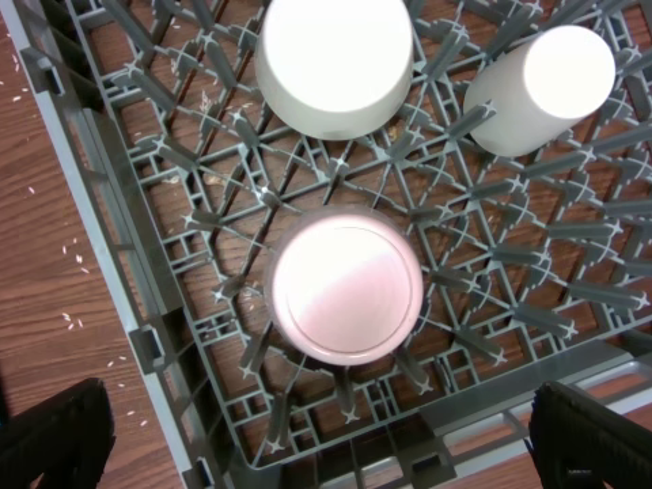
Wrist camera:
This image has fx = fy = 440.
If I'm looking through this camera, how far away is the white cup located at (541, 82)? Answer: ~26.3 centimeters
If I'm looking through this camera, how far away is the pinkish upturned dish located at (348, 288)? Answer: ~28.3 centimeters
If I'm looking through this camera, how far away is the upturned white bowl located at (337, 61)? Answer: ~28.1 centimeters
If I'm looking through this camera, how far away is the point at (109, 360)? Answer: ~37.4 centimeters
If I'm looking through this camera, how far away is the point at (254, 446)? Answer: ~37.0 centimeters
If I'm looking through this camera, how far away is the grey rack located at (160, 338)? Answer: ~30.1 centimeters
